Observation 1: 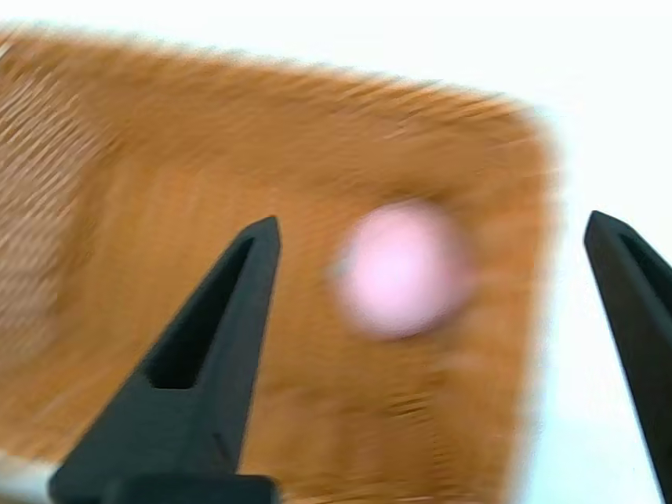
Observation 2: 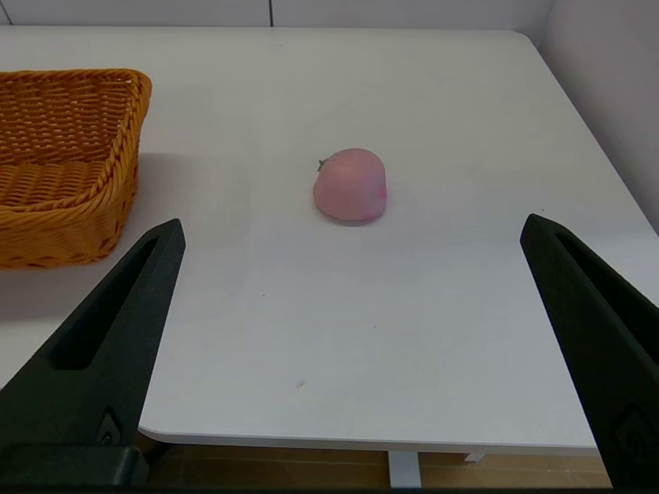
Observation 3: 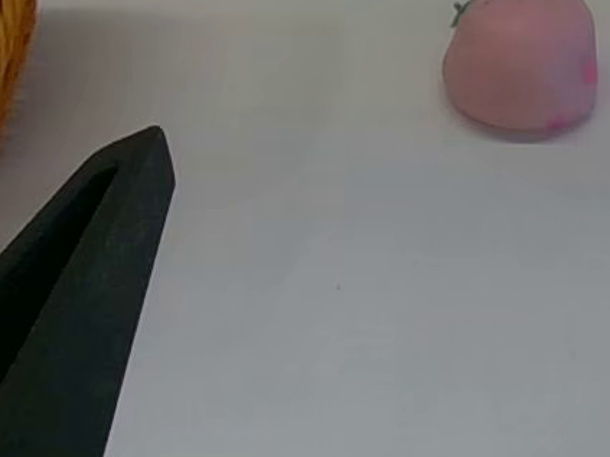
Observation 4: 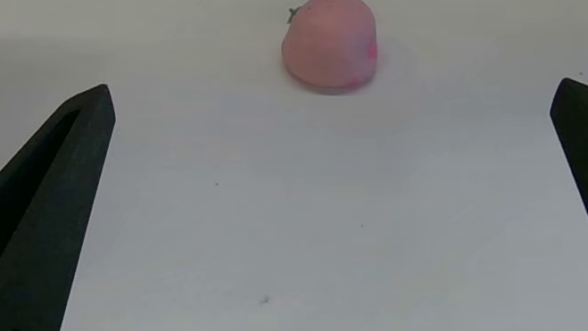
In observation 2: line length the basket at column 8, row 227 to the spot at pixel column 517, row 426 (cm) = 33.1
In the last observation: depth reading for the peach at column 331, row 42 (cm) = 33.9
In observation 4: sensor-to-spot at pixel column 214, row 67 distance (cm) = 37.4
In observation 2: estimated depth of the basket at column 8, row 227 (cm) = 27.2
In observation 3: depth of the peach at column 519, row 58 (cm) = 33.3
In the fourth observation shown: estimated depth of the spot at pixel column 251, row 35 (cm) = 39.4
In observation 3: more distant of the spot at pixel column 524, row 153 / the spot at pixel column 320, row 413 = spot at pixel column 524, row 153
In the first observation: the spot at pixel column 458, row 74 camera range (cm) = 32.2
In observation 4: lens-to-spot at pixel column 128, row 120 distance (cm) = 34.6
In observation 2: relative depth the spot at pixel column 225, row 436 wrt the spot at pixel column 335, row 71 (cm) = -29.3
